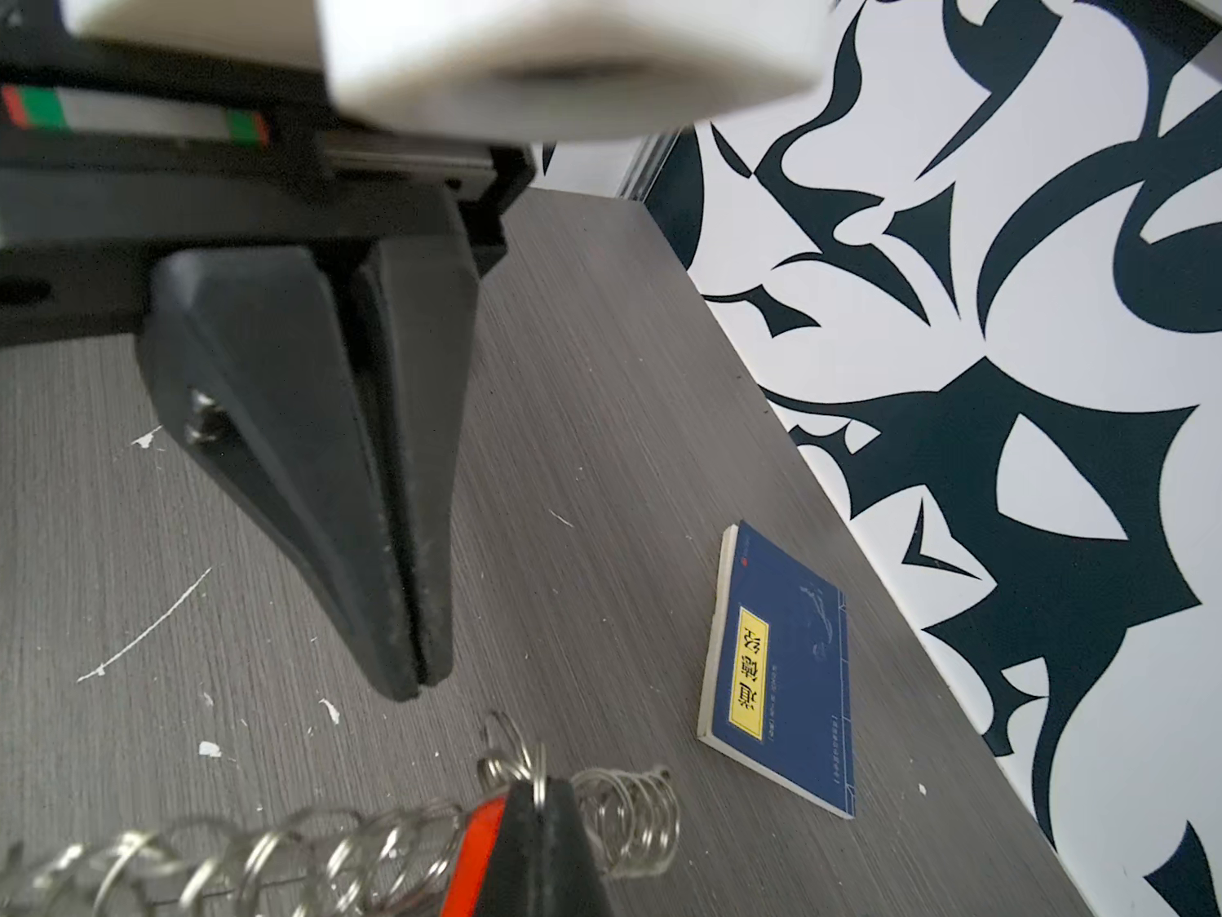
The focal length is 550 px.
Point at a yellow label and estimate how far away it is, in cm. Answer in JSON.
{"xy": [746, 708], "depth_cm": 40.2}
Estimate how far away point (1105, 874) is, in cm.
46.1
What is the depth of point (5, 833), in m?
0.24
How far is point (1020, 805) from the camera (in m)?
0.48
